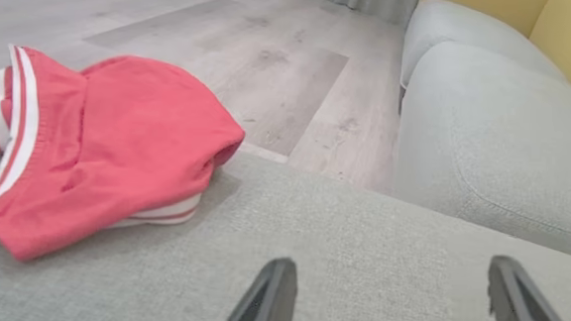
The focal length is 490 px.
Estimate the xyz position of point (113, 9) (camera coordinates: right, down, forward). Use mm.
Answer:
(-614, -546, 2037)

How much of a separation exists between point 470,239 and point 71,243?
29.5cm

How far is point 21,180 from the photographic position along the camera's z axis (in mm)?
319

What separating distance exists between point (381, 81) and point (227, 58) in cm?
69.3

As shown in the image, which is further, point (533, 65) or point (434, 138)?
point (533, 65)

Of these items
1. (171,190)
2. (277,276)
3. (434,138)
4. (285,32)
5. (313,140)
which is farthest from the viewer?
(285,32)

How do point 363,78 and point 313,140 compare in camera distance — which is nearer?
point 313,140

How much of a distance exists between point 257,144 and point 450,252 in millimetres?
991

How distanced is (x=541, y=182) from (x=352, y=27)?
2566 mm

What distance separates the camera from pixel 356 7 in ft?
12.106

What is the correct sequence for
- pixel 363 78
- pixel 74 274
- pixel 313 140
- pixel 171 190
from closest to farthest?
pixel 74 274, pixel 171 190, pixel 313 140, pixel 363 78

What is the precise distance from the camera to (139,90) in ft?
1.298

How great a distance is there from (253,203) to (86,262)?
12.2cm

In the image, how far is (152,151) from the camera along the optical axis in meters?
0.340

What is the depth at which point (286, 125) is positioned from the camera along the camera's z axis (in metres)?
1.484

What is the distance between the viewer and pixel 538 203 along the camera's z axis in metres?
0.583

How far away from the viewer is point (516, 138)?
0.741 metres

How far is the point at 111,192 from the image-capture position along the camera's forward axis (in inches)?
11.69

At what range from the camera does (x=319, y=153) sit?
4.510ft

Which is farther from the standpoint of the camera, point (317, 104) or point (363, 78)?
point (363, 78)

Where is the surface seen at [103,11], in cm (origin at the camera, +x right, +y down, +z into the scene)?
(-63.1, -52.3, 198.1)

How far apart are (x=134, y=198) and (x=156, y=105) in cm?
10.7

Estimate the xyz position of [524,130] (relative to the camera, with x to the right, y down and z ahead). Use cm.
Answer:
(40.7, -5.7, 78.5)
